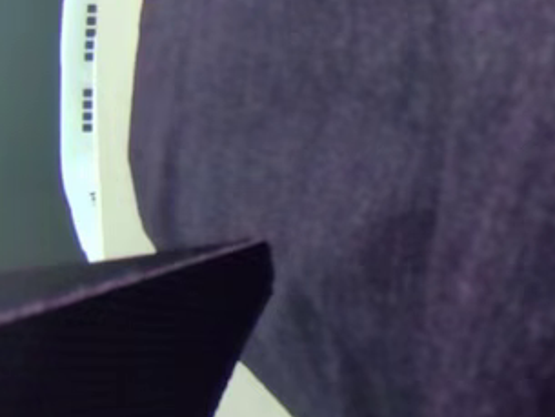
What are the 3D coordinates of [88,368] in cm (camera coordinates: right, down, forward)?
(-2.3, 1.9, 7.0)

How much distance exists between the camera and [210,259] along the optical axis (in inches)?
3.70

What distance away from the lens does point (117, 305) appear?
7.4 centimetres

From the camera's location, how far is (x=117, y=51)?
53.0 cm

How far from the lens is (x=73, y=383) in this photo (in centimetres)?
6.8

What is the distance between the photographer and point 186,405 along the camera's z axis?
0.292 ft

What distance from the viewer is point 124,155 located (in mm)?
547

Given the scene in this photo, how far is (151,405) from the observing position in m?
0.08

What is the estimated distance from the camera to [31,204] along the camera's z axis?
62.96 inches

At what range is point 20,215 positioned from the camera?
1584mm
